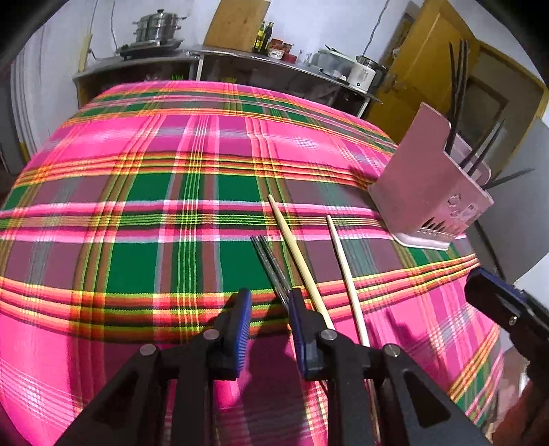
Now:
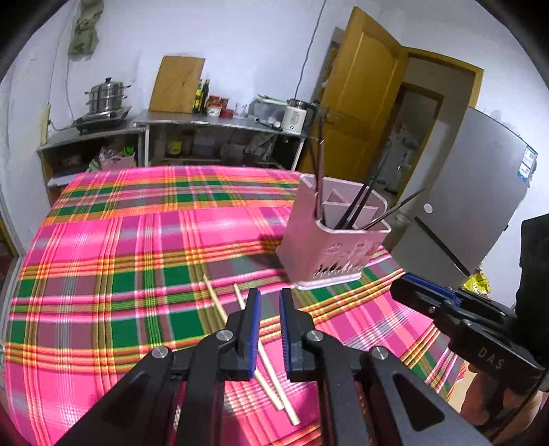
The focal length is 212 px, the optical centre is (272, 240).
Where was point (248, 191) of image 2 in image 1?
[326, 121]
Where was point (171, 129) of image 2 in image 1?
[226, 64]
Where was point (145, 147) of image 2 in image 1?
[197, 76]
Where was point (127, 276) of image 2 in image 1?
[158, 178]
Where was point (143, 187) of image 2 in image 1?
[198, 94]
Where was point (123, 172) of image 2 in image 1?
[172, 82]
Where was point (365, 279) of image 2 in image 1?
[451, 253]
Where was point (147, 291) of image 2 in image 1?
[187, 202]
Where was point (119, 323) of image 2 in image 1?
[128, 246]
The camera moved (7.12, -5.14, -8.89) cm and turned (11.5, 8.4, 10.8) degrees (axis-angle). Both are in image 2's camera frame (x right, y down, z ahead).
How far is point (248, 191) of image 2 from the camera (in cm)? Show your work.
Match in image 1: (326, 121)
Lens distortion: too large to triangulate
Depth by eye ≈ 50.9 cm
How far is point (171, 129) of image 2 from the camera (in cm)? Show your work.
Match in image 1: (226, 64)
Lens distortion: too large to triangulate
Depth by eye ≈ 119.5 cm
